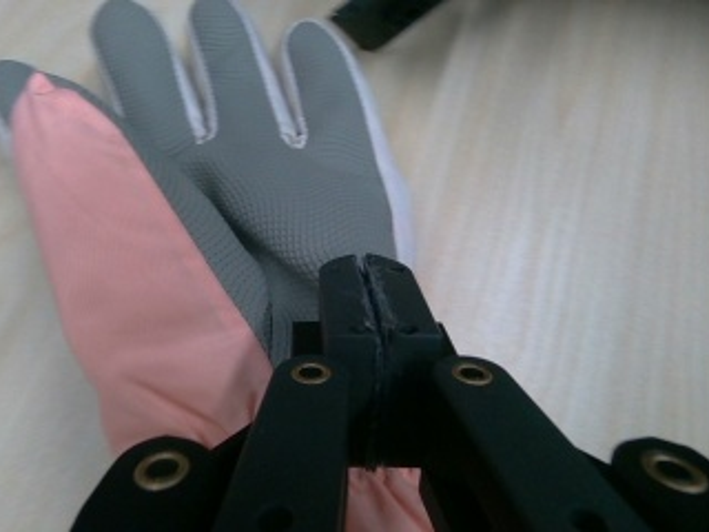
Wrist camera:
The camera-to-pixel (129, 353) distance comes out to 12 cm.
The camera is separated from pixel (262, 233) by 14 cm.
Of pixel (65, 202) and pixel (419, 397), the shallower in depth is pixel (419, 397).
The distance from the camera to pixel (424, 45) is 21 cm.
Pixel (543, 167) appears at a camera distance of 19 cm.
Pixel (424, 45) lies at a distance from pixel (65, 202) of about 15 cm.
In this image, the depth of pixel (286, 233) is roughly 13 cm.
